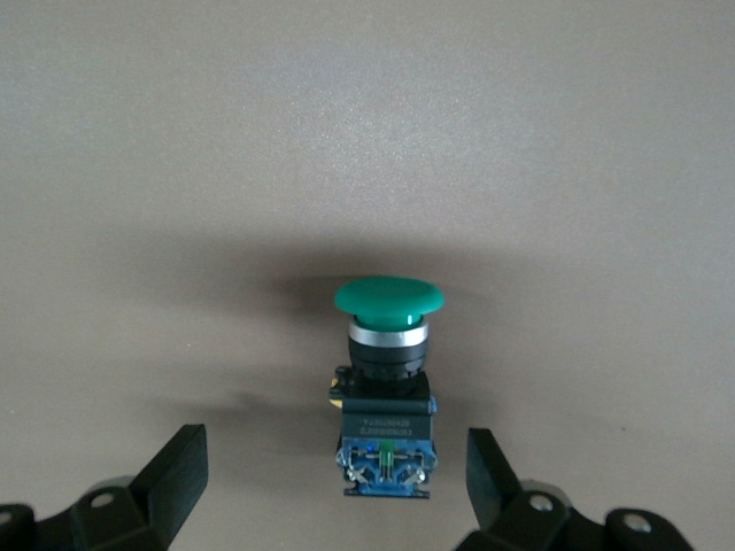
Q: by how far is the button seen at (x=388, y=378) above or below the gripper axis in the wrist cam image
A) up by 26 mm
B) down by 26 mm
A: A
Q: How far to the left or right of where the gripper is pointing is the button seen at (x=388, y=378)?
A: right by 17 mm
